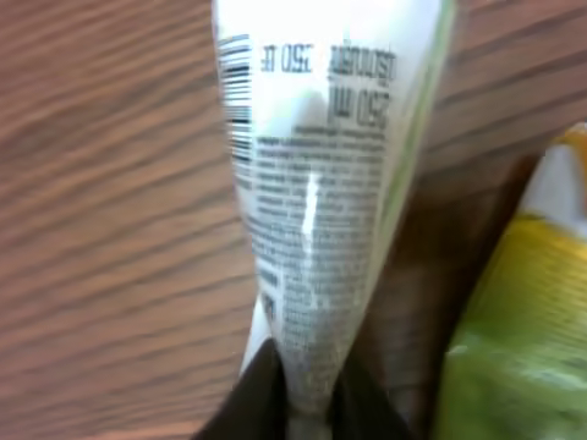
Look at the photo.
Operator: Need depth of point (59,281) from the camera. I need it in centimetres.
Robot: Somewhere near 15.1 centimetres.
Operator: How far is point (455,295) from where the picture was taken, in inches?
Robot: Roughly 5.0 inches from the viewpoint.
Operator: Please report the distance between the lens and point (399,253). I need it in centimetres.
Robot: It's 12.8 centimetres away.
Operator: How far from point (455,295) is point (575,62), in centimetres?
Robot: Approximately 7.9 centimetres.
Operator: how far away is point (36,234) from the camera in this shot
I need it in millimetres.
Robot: The camera is 151 millimetres from point (36,234).
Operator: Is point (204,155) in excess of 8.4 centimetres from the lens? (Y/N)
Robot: Y
